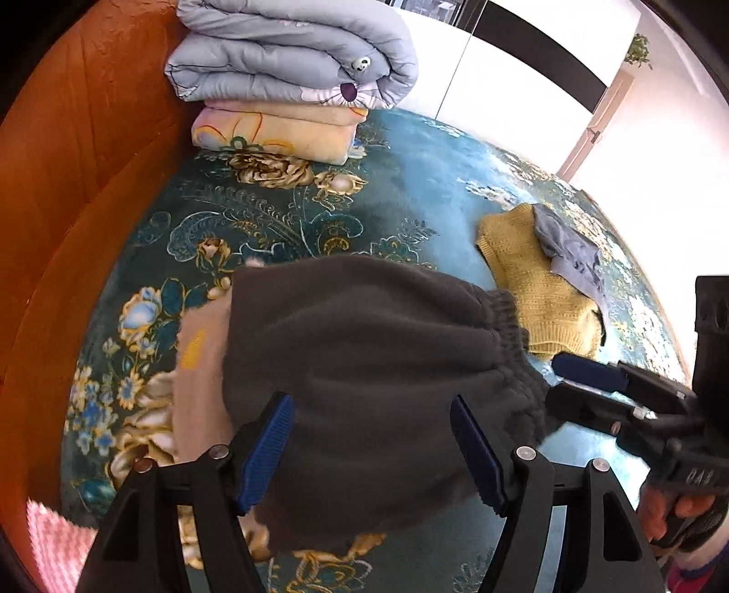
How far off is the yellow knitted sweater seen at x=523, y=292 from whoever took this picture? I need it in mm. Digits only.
431
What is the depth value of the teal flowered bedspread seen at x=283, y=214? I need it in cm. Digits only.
44.1
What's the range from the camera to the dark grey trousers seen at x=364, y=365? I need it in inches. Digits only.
6.7
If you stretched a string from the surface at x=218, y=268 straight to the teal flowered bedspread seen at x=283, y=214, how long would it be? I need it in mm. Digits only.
155
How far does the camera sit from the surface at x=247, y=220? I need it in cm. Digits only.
41.4
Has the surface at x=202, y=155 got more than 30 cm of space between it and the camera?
yep
